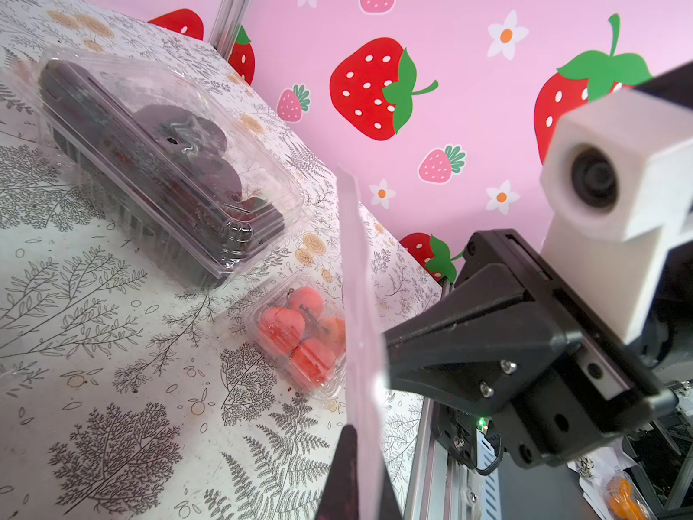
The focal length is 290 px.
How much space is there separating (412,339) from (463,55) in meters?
0.573

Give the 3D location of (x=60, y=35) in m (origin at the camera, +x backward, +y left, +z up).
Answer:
(-0.370, 0.336, 0.249)

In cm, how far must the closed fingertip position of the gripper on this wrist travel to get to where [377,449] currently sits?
1.7

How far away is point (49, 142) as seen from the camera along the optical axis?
27.0 centimetres

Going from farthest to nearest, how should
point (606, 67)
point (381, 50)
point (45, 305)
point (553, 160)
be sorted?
point (381, 50) > point (606, 67) > point (45, 305) > point (553, 160)

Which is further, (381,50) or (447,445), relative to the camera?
(381,50)

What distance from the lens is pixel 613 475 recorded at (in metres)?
0.503

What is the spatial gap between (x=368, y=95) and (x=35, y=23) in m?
0.472

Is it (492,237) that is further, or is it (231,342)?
(231,342)

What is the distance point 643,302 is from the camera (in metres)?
0.093

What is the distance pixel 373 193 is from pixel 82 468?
0.595 metres

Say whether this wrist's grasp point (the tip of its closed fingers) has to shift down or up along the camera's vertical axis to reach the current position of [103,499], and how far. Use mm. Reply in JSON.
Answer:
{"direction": "down", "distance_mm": 66}

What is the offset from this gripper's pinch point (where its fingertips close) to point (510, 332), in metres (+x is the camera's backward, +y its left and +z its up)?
(-0.012, -0.057, 0.028)

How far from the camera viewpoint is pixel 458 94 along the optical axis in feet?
1.768

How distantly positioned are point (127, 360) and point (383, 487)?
0.210 metres

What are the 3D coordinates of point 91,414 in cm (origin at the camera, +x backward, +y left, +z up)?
(-17.6, 15.0, -8.5)

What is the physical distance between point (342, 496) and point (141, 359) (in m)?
0.203

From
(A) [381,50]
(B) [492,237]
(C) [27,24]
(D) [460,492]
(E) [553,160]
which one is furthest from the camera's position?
(A) [381,50]

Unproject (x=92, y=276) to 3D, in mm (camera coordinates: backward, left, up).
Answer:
(-224, 186, -11)

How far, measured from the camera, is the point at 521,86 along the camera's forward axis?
49.7 centimetres

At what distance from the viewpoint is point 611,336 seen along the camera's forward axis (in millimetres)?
103

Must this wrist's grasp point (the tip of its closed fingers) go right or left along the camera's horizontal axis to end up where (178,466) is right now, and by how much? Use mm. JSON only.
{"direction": "left", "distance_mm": 110}

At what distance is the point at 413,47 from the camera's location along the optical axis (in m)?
0.546

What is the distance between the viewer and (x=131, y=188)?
0.724ft

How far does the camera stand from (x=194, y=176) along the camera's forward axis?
0.755 ft

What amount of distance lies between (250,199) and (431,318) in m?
0.192

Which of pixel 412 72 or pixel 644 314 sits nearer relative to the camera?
pixel 644 314
